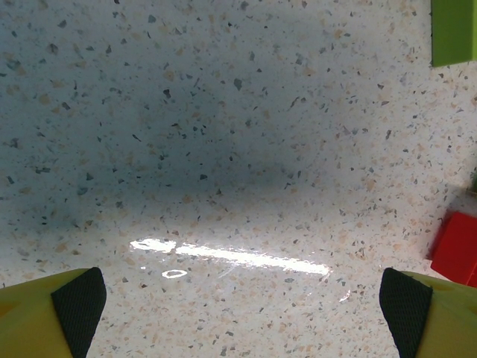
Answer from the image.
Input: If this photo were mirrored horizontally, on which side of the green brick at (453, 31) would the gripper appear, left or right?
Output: Right.
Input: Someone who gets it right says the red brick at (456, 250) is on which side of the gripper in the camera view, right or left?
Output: Right.
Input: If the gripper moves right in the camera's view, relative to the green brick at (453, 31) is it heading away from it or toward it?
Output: Toward it.
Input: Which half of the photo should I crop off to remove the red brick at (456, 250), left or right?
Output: Right.
